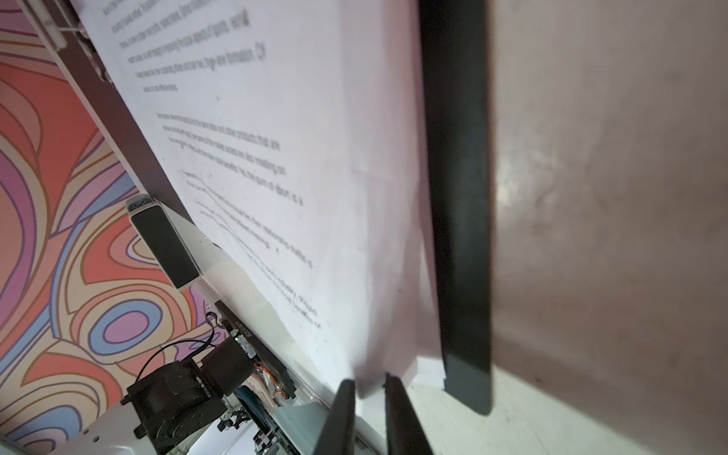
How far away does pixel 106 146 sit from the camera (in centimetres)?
51.8

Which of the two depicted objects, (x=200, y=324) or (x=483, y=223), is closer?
(x=483, y=223)

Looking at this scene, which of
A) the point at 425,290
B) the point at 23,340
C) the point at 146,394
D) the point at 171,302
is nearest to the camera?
the point at 425,290

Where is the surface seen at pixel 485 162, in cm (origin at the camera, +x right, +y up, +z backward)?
(2.3, 1.2, -5.5)

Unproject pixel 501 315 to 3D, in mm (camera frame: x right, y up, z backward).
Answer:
(34, -21, -74)

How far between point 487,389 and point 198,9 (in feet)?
0.425

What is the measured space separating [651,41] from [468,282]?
54 mm

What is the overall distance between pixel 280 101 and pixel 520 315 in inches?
2.90

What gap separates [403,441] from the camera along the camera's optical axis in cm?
6.7

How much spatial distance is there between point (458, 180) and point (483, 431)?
9.7 cm

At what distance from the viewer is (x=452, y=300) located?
83 mm

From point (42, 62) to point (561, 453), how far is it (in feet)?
2.339

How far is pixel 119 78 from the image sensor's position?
0.577ft

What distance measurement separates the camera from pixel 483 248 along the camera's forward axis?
6.7cm

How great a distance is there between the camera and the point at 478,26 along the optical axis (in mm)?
44

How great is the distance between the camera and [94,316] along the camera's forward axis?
1.853 ft

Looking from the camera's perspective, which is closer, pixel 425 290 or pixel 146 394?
pixel 425 290

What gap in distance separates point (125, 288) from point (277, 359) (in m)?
0.417

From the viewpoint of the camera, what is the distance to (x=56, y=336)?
53.1 cm

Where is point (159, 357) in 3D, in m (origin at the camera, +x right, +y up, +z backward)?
(-0.454, -0.270, -0.664)

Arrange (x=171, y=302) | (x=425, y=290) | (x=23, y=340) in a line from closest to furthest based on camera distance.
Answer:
(x=425, y=290), (x=23, y=340), (x=171, y=302)

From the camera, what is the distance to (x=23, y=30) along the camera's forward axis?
42.5cm

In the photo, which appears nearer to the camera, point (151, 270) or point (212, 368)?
point (212, 368)
